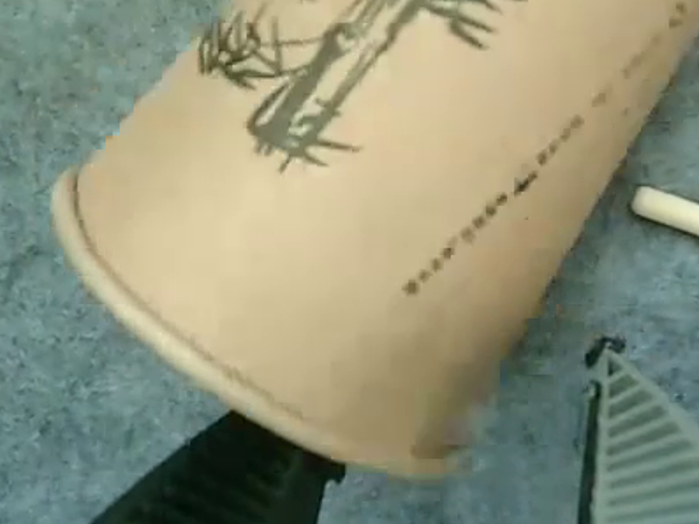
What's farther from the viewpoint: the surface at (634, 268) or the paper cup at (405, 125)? The surface at (634, 268).
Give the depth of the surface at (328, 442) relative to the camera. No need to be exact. 103 millimeters.
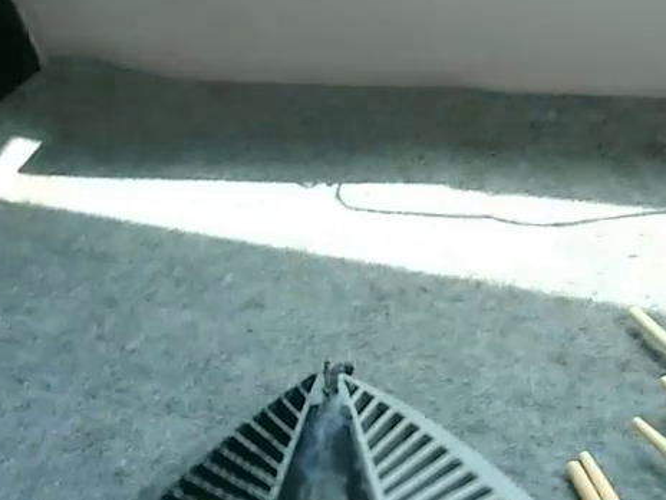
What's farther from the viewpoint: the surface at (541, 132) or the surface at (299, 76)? The surface at (299, 76).
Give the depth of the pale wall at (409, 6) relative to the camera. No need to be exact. 455 millimeters.
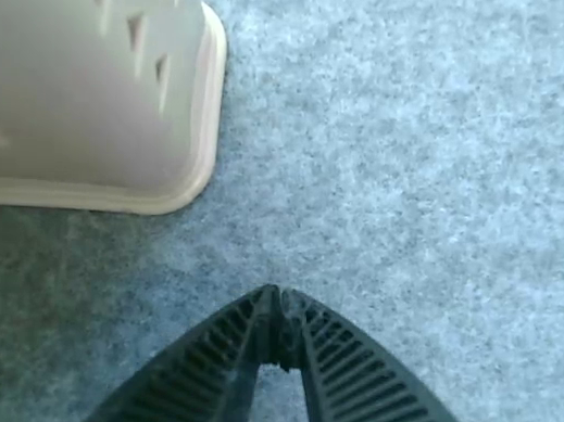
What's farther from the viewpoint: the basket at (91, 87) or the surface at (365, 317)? The surface at (365, 317).
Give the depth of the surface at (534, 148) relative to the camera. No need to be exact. 150 millimeters.
